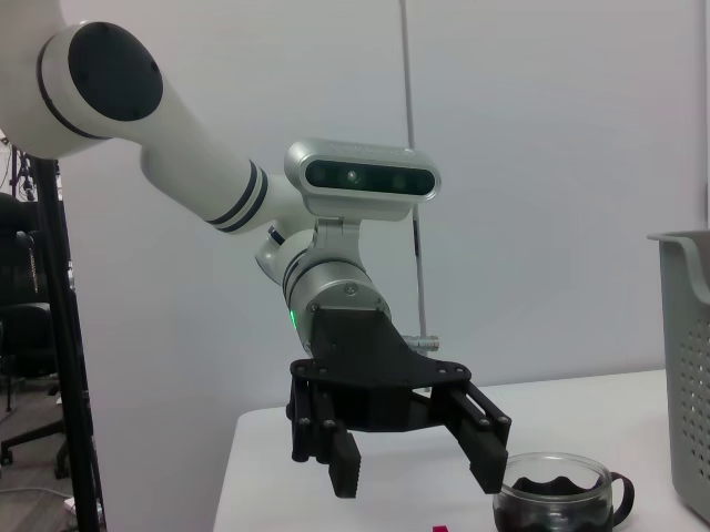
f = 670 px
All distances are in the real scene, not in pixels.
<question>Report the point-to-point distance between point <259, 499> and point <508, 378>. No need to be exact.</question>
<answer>It's about 39 centimetres.</answer>
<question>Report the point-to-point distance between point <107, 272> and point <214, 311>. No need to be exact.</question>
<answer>It's about 13 centimetres.</answer>
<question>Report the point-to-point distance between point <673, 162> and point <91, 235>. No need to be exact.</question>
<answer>It's about 70 centimetres.</answer>
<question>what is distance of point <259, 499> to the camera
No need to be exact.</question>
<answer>57 centimetres, roughly.</answer>
